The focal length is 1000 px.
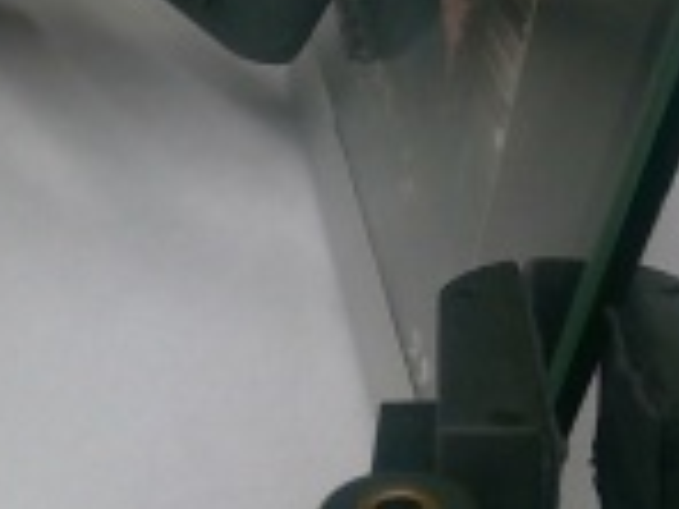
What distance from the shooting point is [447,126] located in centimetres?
14.1

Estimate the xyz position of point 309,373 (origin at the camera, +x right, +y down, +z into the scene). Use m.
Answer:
(-0.005, 0.023, 0.194)

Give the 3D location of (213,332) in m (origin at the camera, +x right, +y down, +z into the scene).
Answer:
(-0.024, 0.016, 0.205)

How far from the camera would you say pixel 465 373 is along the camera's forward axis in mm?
82

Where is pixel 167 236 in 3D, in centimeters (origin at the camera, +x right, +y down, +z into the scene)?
(-3.6, -0.4, 22.5)

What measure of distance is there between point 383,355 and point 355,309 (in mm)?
13

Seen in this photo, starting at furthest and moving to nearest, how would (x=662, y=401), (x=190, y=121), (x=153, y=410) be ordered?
1. (x=190, y=121)
2. (x=153, y=410)
3. (x=662, y=401)

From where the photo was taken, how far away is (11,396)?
7.95 inches

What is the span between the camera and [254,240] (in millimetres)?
220

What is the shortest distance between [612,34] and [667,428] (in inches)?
1.22

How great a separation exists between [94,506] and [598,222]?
128 mm

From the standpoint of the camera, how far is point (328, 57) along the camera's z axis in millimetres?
243

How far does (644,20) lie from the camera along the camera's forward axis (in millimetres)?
72

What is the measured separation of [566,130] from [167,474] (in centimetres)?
12.1

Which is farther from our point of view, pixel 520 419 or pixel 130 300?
pixel 130 300

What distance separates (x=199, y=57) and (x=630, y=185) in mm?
204

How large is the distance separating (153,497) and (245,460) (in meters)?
0.02

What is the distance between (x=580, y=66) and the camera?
83 millimetres

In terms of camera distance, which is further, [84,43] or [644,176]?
[84,43]

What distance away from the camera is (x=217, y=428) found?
0.19 metres

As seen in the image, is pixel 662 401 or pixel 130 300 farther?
pixel 130 300

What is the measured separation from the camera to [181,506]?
179 millimetres

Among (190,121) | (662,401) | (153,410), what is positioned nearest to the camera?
(662,401)
